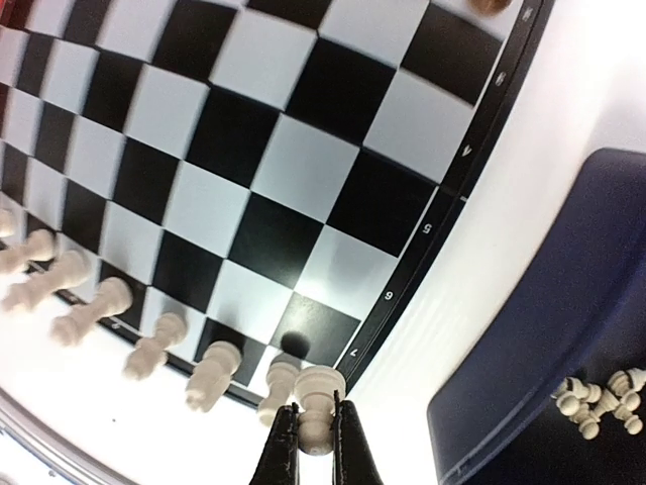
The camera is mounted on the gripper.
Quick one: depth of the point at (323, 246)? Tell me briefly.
Roughly 13.6 centimeters.
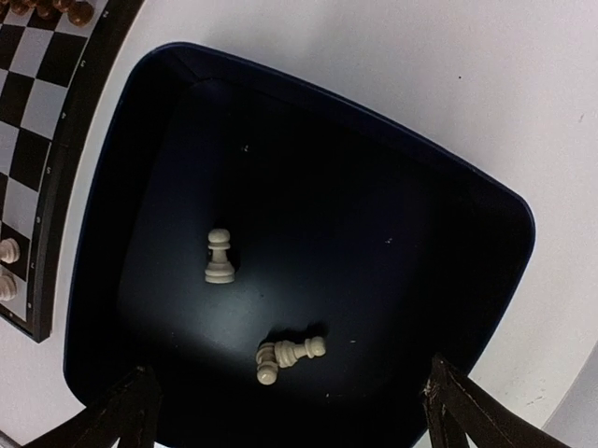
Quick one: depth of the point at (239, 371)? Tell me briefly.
Roughly 18.3 centimeters.
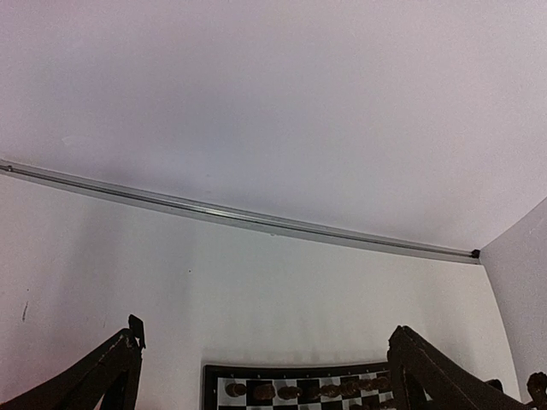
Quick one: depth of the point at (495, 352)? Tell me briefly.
Roughly 45.4 centimeters.
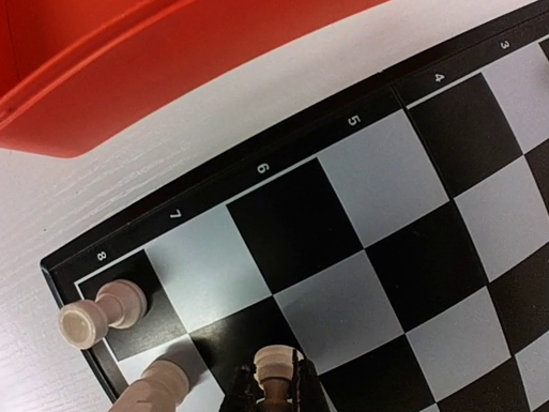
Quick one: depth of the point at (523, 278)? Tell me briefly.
Roughly 10.5 centimeters.
